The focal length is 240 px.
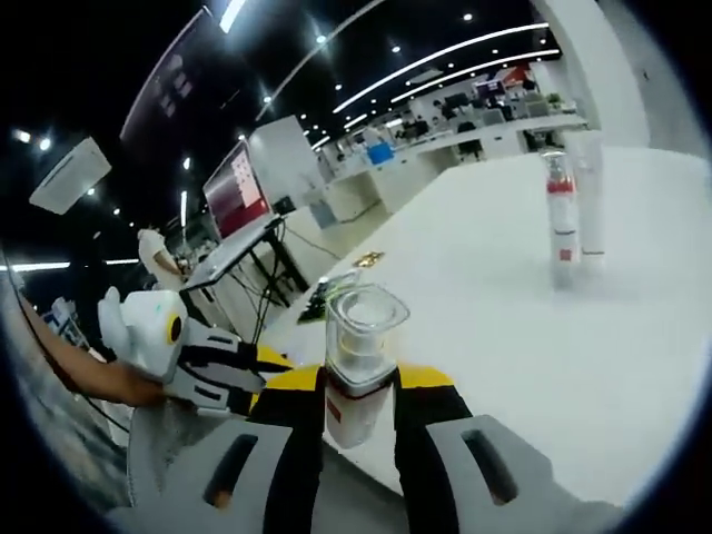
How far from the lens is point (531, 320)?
0.703ft

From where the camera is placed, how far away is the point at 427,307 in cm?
32.9

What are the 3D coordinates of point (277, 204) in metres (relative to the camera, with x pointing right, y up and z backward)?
(-1.641, 1.193, -4.499)

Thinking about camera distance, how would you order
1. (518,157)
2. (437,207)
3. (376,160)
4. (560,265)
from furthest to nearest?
(376,160), (518,157), (437,207), (560,265)

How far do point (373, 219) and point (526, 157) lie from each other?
9.246 feet

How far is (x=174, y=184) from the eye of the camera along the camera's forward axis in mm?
3868

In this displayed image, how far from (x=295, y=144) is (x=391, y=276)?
4922 mm

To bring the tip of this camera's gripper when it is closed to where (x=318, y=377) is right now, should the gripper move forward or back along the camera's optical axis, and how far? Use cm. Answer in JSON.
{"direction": "back", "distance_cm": 3.5}

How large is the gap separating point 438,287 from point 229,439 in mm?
351

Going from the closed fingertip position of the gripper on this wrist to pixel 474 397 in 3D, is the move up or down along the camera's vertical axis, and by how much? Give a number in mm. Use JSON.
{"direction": "down", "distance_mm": 76}

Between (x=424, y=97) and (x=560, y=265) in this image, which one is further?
(x=424, y=97)

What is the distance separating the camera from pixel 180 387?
0.460 feet

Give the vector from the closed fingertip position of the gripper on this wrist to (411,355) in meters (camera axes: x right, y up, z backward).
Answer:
(0.053, -0.058, -0.141)

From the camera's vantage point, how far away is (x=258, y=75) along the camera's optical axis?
8.490 ft

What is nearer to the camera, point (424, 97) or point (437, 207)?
point (437, 207)

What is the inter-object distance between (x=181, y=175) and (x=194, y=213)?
3.105ft

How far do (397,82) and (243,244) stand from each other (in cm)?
616.4

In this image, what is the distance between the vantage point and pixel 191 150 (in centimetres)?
354.8

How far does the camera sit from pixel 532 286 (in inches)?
9.96

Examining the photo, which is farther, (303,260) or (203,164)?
(203,164)

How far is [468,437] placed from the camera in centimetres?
5.0

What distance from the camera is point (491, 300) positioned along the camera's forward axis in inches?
10.85

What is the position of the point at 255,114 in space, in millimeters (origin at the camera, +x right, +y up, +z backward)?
(-2033, 2939, -3652)

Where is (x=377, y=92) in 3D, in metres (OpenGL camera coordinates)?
(0.485, 4.262, -4.784)

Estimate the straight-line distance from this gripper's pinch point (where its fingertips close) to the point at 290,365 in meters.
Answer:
0.14

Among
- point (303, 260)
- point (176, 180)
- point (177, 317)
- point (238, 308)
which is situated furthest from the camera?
point (176, 180)

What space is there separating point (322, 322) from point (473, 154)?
3.50 m
